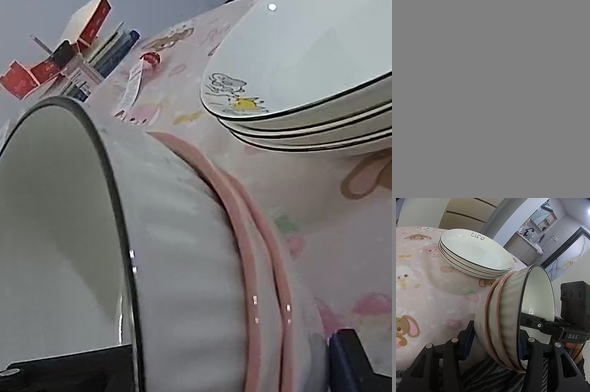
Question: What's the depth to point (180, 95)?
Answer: 40.7 centimeters

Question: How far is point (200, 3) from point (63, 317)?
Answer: 326.0 centimeters

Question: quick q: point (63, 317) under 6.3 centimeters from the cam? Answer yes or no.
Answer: no

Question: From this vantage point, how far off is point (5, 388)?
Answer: 11.4 centimeters

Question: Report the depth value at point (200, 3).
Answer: 304.7 centimeters

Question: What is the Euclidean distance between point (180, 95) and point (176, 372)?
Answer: 36.3 centimeters

